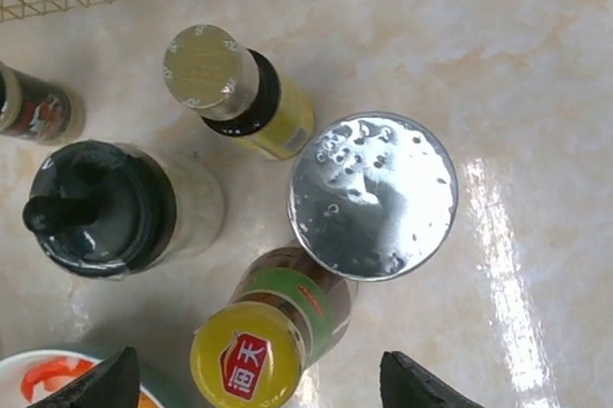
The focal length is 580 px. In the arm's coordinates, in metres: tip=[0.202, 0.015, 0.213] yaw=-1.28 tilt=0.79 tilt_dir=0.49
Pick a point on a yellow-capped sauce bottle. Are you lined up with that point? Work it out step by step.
Yellow-capped sauce bottle: at (248, 354)
Where the gripper would land if lowered vertically: (268, 348)
Error right in the picture ≈ -0.006 m
Error up in the picture ≈ -0.002 m
Picture right, in the arm's axes = (cos(yaw), sin(yaw)) = (cos(-1.28), sin(-1.28)) = (0.287, -0.958)
Picture up, in the arm's axes = (-sin(yaw), cos(yaw)) = (0.958, 0.287)
Move = error right × picture right + error up × picture up = -0.006 × (0.287, -0.958) + (-0.002) × (0.958, 0.287) = (-0.004, 0.005) m
Goal = tip + move = (0.202, 0.015) + (-0.004, 0.005) = (0.198, 0.020) m
Length of the move = √((-0.004)² + 0.005²) = 0.006 m
Lined up (within 0.02 m)? 0.006 < 0.02, so yes
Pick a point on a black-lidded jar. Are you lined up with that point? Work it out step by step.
Black-lidded jar: at (101, 205)
Where the gripper would land if lowered vertically: (268, 348)
Error right in the picture ≈ -0.087 m
Error up in the picture ≈ 0.043 m
Picture right, in the arm's axes = (cos(yaw), sin(yaw)) = (cos(-1.28), sin(-1.28)) = (0.287, -0.958)
Picture up, in the arm's axes = (-sin(yaw), cos(yaw)) = (0.958, 0.287)
Move = error right × picture right + error up × picture up = -0.087 × (0.287, -0.958) + 0.043 × (0.958, 0.287) = (0.016, 0.096) m
Goal = tip + move = (0.202, 0.015) + (0.016, 0.096) = (0.218, 0.111) m
Length of the move = √(0.016² + 0.096²) = 0.097 m
Lined up (within 0.02 m)? 0.097 ≥ 0.02, so no
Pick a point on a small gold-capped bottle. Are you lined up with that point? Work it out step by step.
Small gold-capped bottle: at (236, 89)
Where the gripper would land if lowered vertically: (268, 348)
Error right in the picture ≈ -0.019 m
Error up in the picture ≈ 0.081 m
Picture right, in the arm's axes = (cos(yaw), sin(yaw)) = (cos(-1.28), sin(-1.28)) = (0.287, -0.958)
Picture up, in the arm's axes = (-sin(yaw), cos(yaw)) = (0.958, 0.287)
Move = error right × picture right + error up × picture up = -0.019 × (0.287, -0.958) + 0.081 × (0.958, 0.287) = (0.072, 0.041) m
Goal = tip + move = (0.202, 0.015) + (0.072, 0.041) = (0.274, 0.056) m
Length of the move = √(0.072² + 0.041²) = 0.083 m
Lined up (within 0.02 m)? 0.083 ≥ 0.02, so no
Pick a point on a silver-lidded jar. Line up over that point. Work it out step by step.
Silver-lidded jar: at (372, 196)
Where the gripper would land if lowered vertically: (268, 348)
Error right in the picture ≈ 0.028 m
Error up in the picture ≈ 0.044 m
Picture right, in the arm's axes = (cos(yaw), sin(yaw)) = (cos(-1.28), sin(-1.28)) = (0.287, -0.958)
Picture up, in the arm's axes = (-sin(yaw), cos(yaw)) = (0.958, 0.287)
Move = error right × picture right + error up × picture up = 0.028 × (0.287, -0.958) + 0.044 × (0.958, 0.287) = (0.050, -0.014) m
Goal = tip + move = (0.202, 0.015) + (0.050, -0.014) = (0.252, 0.001) m
Length of the move = √(0.050² + (-0.014)²) = 0.052 m
Lined up before moving (within 0.02 m)? 0.052 ≥ 0.02, so no
